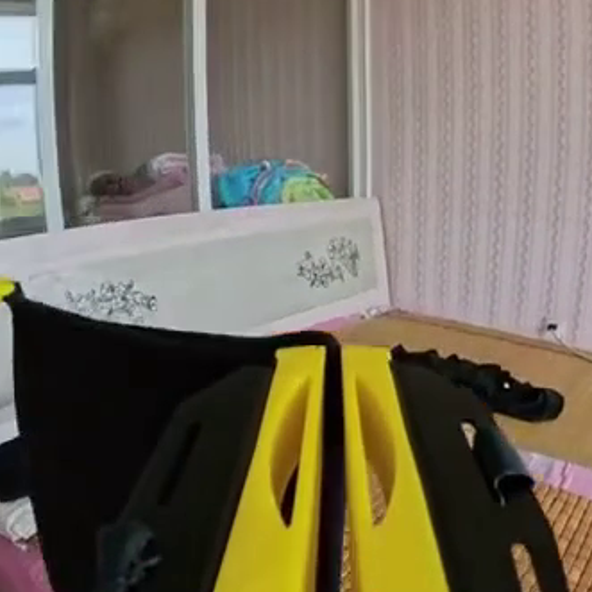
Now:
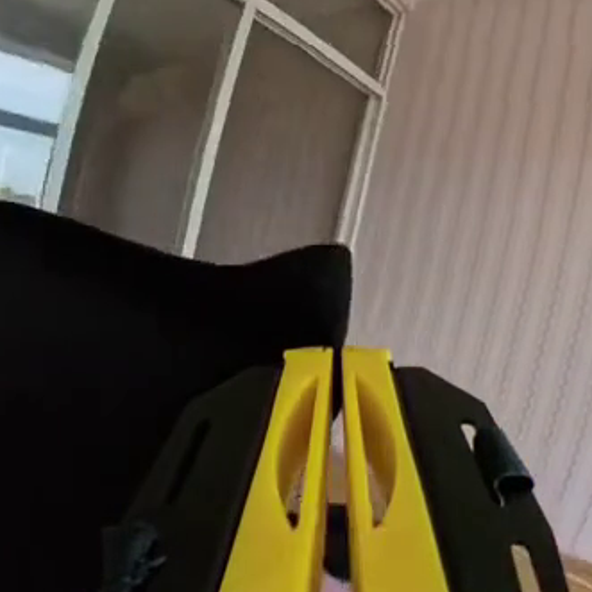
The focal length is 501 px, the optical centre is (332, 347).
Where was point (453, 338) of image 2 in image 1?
[493, 159]
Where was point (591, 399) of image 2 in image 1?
out of view
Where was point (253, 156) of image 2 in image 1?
[241, 14]
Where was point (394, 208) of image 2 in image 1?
[402, 41]
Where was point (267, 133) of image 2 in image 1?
out of view
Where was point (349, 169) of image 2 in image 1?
[346, 14]
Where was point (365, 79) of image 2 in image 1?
out of view
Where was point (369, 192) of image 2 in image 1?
[372, 32]
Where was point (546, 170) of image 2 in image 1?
out of view
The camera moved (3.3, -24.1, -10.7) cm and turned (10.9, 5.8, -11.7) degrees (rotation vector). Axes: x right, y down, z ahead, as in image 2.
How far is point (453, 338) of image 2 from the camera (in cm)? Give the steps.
Match in image 1: (493, 159)
Lens distortion: too large to triangulate
Estimated depth ≈ 234.3 cm
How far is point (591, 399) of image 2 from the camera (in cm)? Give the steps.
Match in image 1: out of view, so can't triangulate
Estimated depth ≈ 196.6 cm
